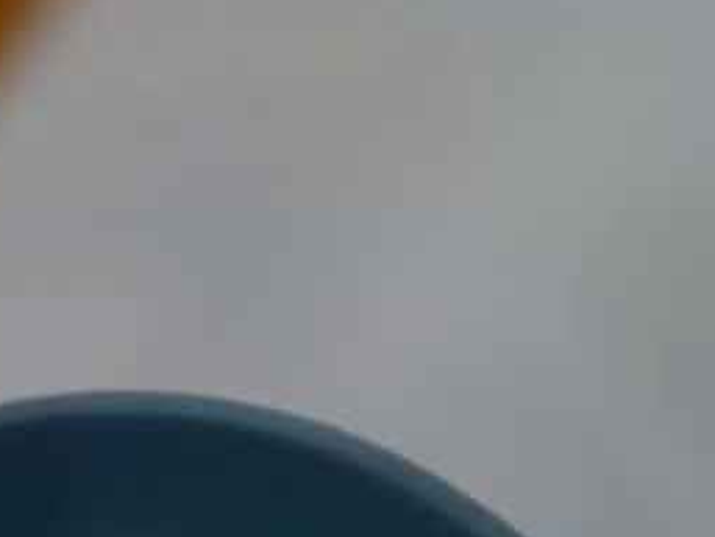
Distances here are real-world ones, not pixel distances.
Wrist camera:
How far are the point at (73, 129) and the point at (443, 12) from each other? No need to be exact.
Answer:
Around 115mm.
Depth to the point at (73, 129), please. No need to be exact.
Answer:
Around 496mm.
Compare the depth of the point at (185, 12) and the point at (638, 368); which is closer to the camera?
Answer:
The point at (638, 368).
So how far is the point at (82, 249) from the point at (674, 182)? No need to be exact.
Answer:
Around 161mm.
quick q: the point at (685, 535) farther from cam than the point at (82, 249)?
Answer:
No.
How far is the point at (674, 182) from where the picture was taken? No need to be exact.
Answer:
Around 413mm.
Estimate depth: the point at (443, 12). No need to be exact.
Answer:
Around 482mm.
